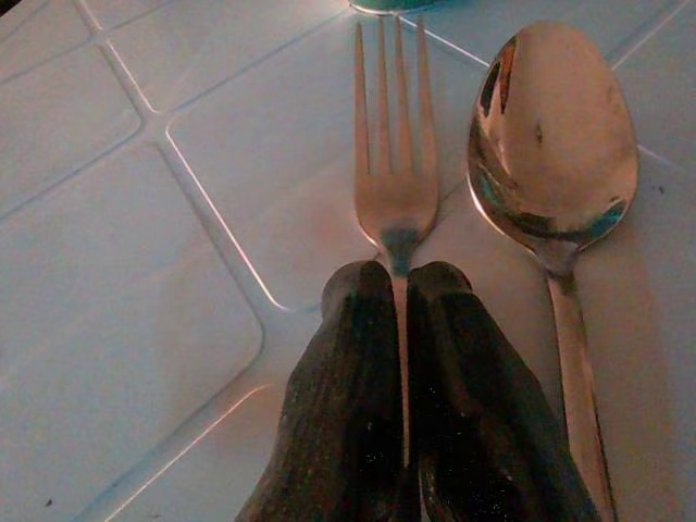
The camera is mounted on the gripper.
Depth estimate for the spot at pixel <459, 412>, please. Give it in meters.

Close to 0.061 meters.

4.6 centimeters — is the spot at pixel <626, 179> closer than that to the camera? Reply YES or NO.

NO

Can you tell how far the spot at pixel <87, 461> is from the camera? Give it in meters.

Maybe 0.094 meters.

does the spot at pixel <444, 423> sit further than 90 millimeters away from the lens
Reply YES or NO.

NO

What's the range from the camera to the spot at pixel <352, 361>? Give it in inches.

The camera is 2.6 inches from the spot at pixel <352, 361>.

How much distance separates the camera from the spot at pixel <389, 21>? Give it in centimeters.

Maybe 16.2 centimeters.

